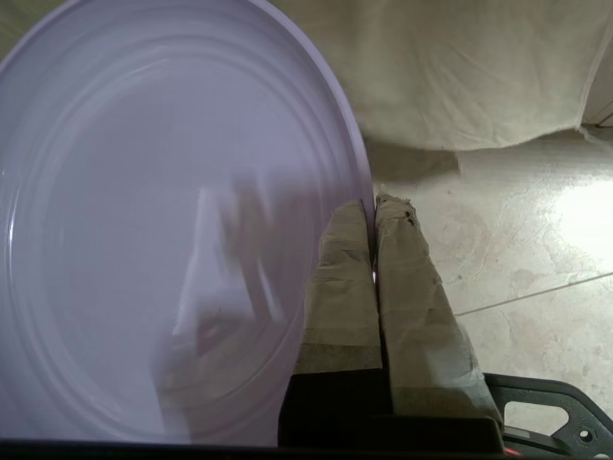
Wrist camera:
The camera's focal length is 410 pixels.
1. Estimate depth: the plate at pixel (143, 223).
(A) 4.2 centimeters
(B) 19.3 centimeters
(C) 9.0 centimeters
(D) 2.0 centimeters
B
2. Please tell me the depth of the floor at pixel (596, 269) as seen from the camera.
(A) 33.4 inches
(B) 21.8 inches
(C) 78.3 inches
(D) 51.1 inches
B
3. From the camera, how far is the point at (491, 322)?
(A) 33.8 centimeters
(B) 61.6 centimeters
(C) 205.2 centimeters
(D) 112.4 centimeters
B
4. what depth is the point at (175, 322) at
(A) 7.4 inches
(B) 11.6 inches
A
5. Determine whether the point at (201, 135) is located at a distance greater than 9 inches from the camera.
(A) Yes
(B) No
B
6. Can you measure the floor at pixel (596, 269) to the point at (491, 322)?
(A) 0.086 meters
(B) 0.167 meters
B
